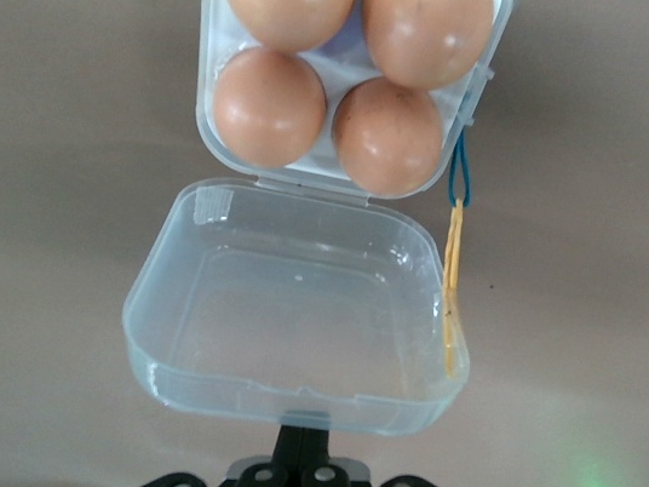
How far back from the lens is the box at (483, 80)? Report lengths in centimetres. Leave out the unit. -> 17.7
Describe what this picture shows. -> An open, clear plastic container holding four brown eggs sits on a plain grayish-brown surface, with blue and yellow bands hanging from its side and part of a black gripper at the bottom edge.
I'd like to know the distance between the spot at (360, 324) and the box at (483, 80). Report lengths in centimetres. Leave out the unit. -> 11.0
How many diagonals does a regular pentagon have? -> Five diagonals
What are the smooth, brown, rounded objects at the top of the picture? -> They are eggs.
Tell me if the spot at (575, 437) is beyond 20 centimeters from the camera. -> Yes.
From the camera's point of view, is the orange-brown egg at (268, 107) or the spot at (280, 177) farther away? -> spot at (280, 177)
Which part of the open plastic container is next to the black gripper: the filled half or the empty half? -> The empty half
